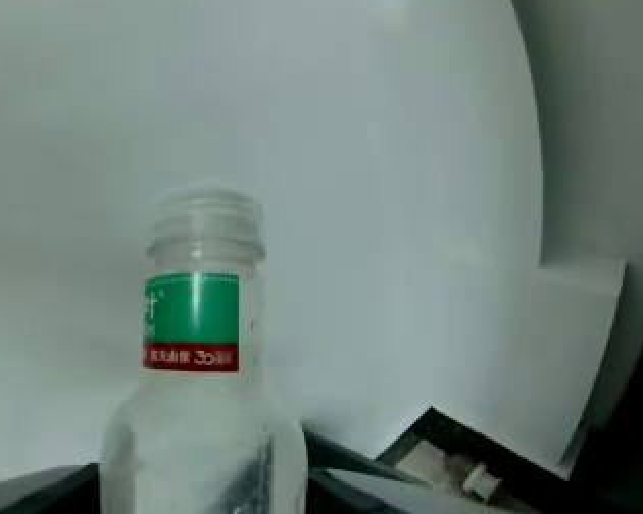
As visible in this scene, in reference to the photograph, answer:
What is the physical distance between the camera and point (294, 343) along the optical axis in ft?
1.071

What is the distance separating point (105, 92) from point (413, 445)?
0.720 m

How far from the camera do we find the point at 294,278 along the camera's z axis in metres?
0.316

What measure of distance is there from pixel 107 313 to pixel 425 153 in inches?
17.31

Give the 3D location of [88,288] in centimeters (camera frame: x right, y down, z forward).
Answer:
(-16.7, 1.7, 18.1)

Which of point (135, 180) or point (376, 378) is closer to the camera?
point (135, 180)

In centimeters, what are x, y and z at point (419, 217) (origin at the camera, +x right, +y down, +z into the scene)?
(13.6, -5.6, 45.7)

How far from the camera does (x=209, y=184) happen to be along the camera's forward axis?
245 mm

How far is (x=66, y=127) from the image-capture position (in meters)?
0.165

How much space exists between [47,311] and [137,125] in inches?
6.20

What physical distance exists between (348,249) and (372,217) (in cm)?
5.5

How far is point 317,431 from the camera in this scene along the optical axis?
375 millimetres

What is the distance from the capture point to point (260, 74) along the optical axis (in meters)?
0.272

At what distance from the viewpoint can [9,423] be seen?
0.130m

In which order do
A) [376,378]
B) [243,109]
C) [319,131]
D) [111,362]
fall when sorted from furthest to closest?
[376,378] → [319,131] → [243,109] → [111,362]

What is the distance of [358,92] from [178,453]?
0.389 m

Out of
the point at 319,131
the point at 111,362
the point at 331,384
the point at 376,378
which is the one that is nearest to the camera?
the point at 111,362

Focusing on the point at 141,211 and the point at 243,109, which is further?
the point at 243,109

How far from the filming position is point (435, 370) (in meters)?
0.544

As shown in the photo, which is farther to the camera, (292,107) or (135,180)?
(292,107)

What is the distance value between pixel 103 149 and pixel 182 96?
78mm

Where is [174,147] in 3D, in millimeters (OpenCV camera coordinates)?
(-108, -91, 223)

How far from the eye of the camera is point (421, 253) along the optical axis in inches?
18.56
